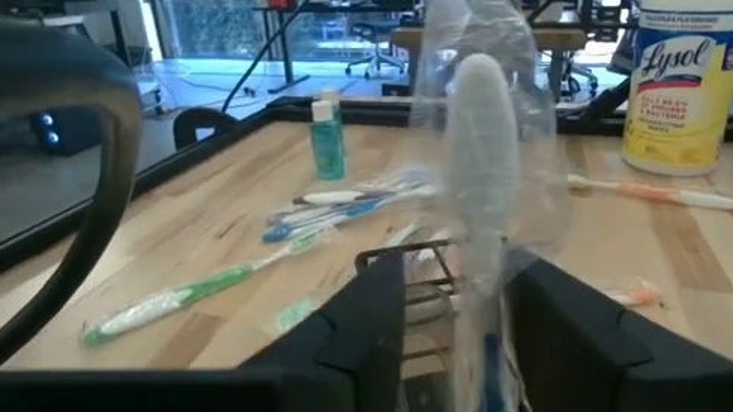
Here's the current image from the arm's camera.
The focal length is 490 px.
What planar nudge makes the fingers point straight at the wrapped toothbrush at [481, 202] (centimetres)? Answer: right by 0.3, up by 1.7
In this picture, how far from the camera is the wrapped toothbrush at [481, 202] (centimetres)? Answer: 9.9
